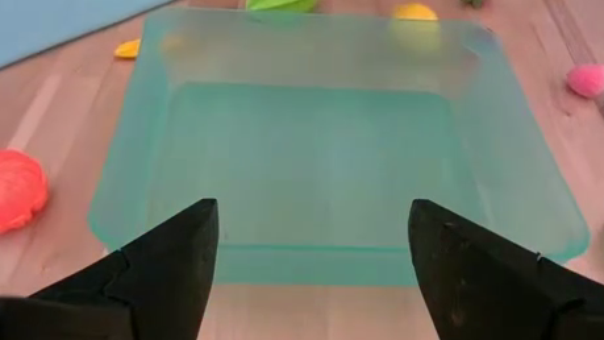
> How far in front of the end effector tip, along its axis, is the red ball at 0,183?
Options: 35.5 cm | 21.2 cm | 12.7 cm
12.7 cm
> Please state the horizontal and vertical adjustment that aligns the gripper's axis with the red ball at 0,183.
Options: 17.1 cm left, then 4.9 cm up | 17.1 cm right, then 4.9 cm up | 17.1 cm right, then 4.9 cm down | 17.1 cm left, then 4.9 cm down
17.1 cm left, then 4.9 cm down
